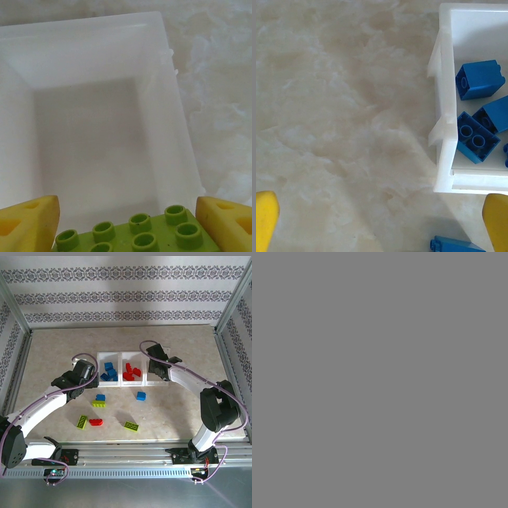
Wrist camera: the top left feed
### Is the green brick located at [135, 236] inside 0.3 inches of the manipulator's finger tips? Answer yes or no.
No.

